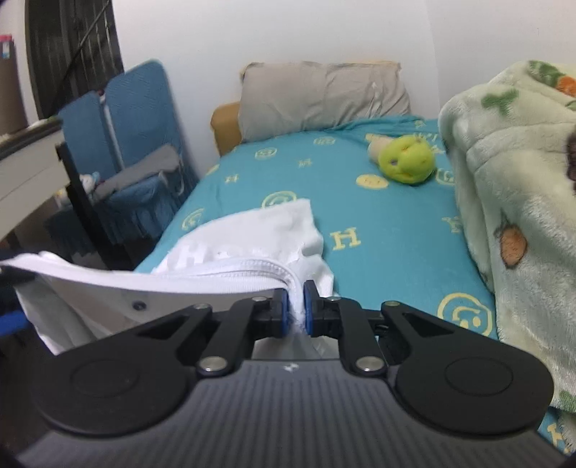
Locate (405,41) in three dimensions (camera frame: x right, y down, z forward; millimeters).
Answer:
(532, -859, 974)

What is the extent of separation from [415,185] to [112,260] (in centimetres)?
93.1

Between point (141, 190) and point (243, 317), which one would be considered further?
point (141, 190)

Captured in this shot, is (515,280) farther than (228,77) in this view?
No

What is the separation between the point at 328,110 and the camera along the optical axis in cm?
93.9

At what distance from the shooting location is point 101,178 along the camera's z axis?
1173 millimetres

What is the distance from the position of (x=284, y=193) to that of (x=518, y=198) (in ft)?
1.535

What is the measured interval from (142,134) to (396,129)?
1.156 metres

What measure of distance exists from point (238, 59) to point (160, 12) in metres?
0.513

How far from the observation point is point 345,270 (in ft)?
1.125

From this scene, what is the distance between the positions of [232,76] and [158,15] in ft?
1.794

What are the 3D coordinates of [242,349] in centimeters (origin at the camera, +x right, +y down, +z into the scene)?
(-1.4, 3.4, 6.6)

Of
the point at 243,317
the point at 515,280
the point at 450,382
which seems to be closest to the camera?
the point at 450,382

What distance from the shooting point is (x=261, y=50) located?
1.016 m

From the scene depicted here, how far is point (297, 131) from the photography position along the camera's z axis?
988mm

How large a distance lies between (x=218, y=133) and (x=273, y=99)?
0.291 meters

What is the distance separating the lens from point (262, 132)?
1.009 m

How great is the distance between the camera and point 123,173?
1.040m

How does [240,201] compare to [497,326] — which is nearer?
[497,326]

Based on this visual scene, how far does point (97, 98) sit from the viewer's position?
1041mm

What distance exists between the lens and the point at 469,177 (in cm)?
30.0

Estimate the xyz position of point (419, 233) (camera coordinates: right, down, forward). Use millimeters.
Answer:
(197, 17, 388)

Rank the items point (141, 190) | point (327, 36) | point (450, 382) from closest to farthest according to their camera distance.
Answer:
1. point (450, 382)
2. point (141, 190)
3. point (327, 36)
